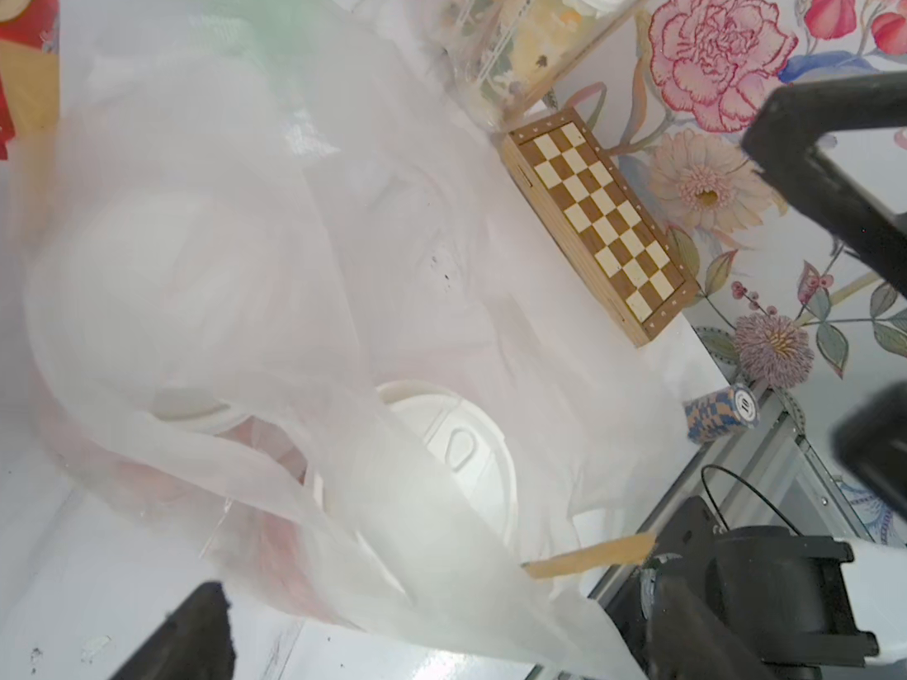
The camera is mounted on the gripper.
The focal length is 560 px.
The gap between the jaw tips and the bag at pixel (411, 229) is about 41.0 cm.
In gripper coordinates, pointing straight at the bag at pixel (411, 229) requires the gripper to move down.
